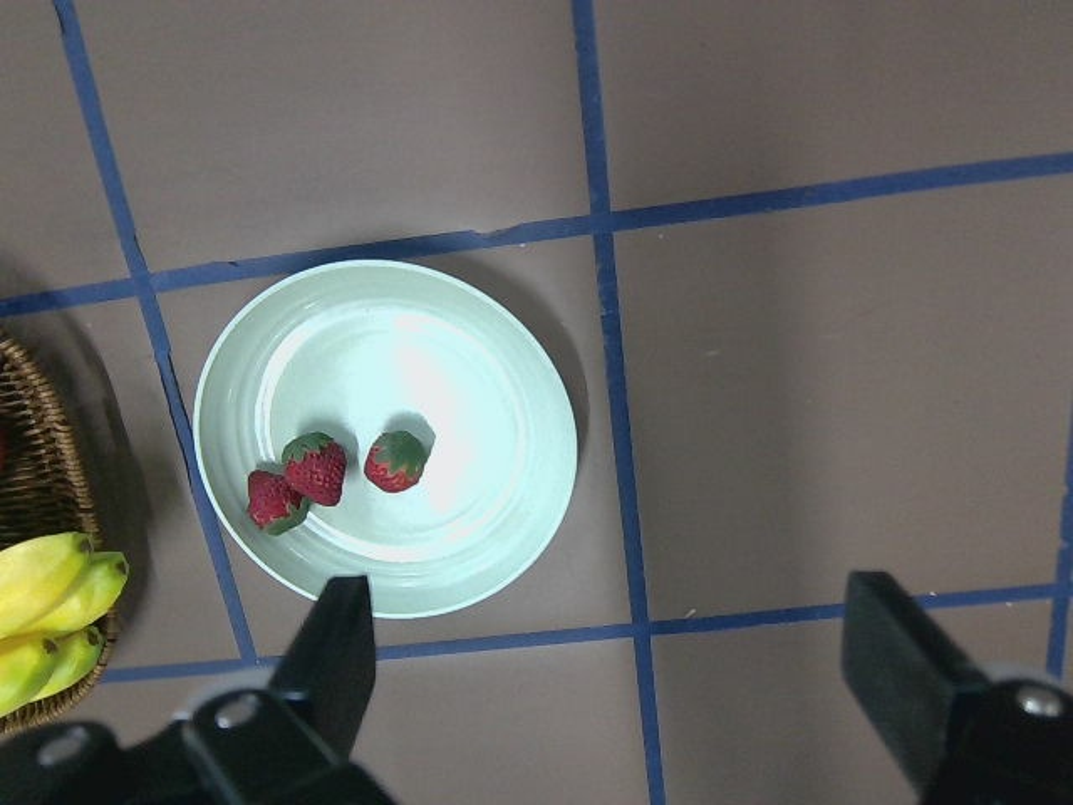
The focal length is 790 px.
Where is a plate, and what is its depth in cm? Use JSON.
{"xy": [352, 351], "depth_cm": 40.6}
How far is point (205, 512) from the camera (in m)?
0.450
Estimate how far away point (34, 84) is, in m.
0.378
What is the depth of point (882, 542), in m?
0.437
